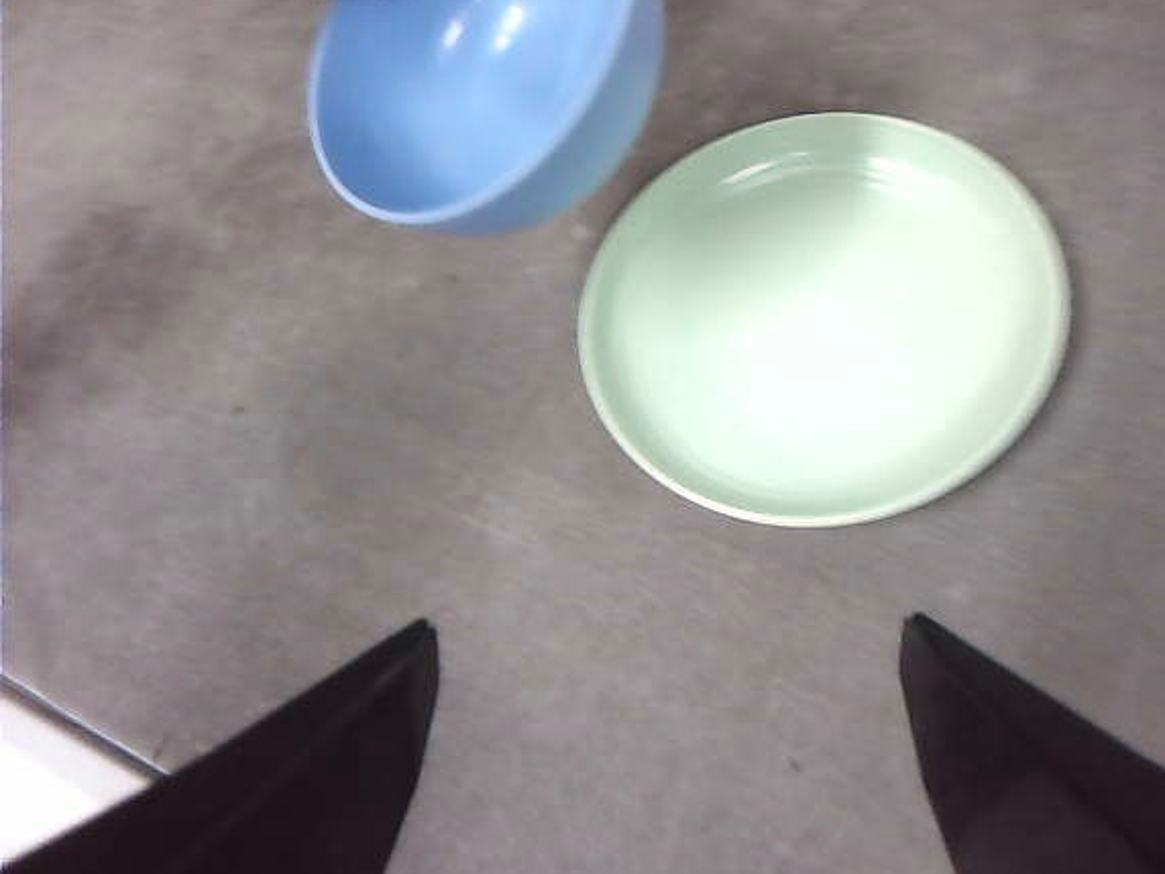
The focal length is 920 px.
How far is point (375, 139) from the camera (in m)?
0.355
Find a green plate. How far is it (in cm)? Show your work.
Location: (825, 306)
Edge pixels: (579, 319), (1068, 319)
Size in the image = 1068 - 579 = 489 px
True size: about 20.2 cm
Depth = focal length * true size / size in the image = 920 * 20.2 / 489 = 38.0 cm
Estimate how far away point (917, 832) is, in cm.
32.5
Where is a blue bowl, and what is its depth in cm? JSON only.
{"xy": [477, 98], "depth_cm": 36.9}
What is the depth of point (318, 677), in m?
0.391
